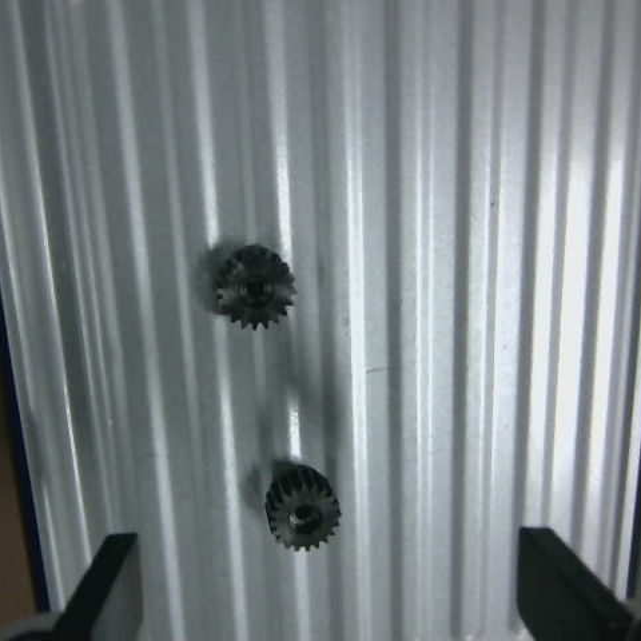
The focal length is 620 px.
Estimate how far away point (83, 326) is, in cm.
17.8
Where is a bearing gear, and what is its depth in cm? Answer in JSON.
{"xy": [301, 504], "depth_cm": 18.4}
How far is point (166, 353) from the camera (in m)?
0.18
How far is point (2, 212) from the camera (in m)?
0.17
